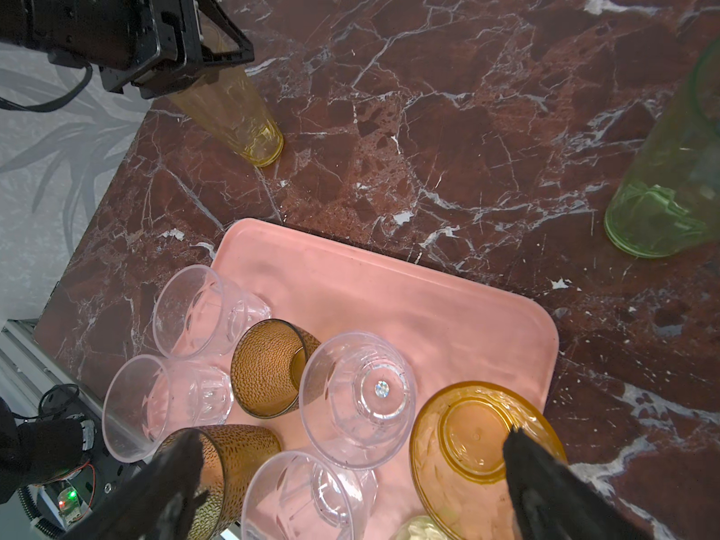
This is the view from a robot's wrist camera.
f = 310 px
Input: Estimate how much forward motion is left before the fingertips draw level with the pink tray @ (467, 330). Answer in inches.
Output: About 6.5 inches
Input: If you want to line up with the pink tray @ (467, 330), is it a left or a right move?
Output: Right
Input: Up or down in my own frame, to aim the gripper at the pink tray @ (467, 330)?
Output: Down
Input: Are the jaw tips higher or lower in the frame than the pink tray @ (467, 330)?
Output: Lower
